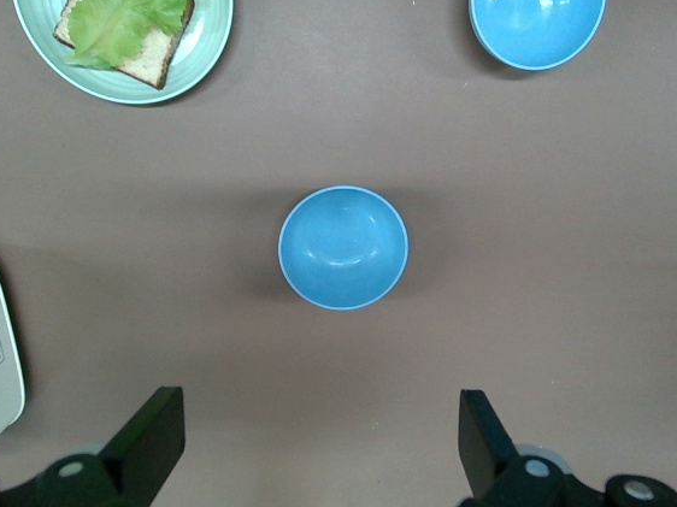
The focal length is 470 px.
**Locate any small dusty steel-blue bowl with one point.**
x=342, y=248

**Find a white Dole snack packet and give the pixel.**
I can't find the white Dole snack packet in this picture.

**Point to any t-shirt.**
I can't tell, because I don't see any t-shirt.

